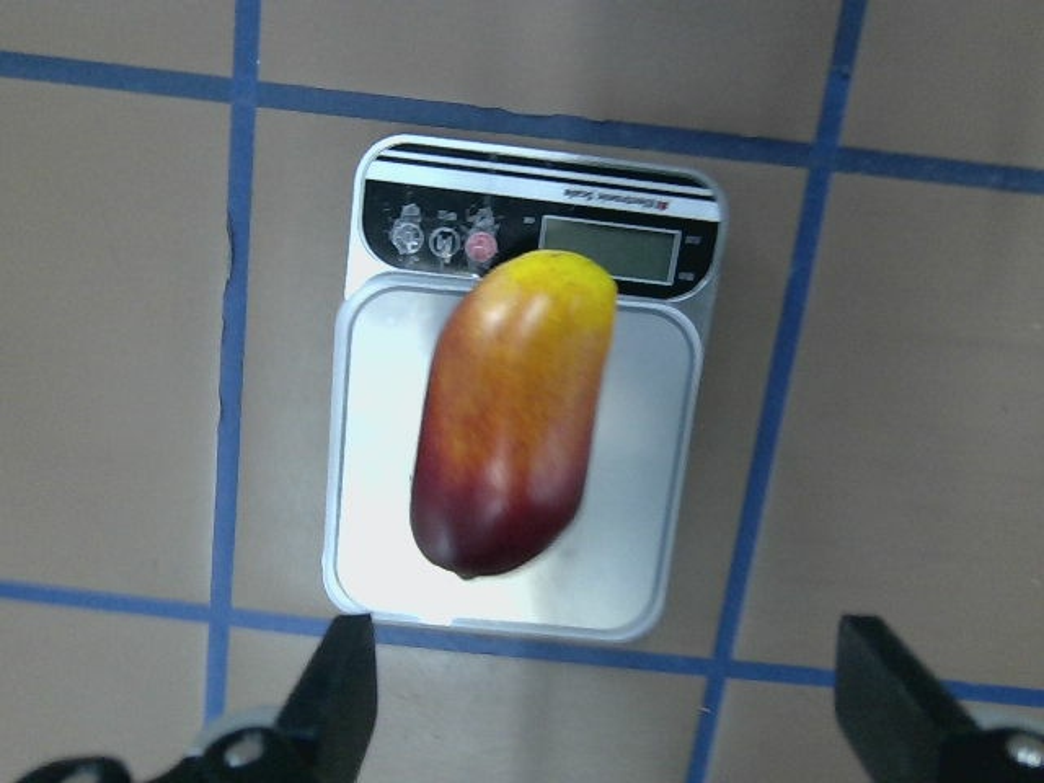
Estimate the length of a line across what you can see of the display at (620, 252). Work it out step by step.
Real size ≈ 5.5 cm
Endpoints: (539, 242), (676, 259)
Size in pixels = √((676 − 539)² + (259 − 242)²) = 138 px
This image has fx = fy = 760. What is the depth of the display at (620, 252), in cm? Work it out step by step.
Depth = focal length × real size ÷ size in pixels = 760 × 5.5 ÷ 138 = 30.3 cm
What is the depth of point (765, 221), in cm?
31.7
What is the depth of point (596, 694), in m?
0.357
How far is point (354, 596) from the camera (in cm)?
31.7
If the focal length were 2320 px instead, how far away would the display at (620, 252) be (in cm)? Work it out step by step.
Depth = focal length × real size ÷ size in pixels = 2320 × 5.5 ÷ 138 = 92.5 cm
